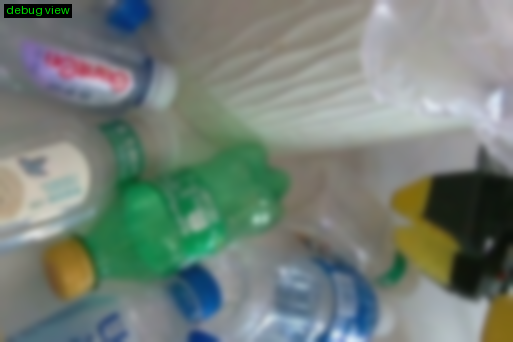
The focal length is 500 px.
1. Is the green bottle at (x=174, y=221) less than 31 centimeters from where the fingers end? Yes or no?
Yes
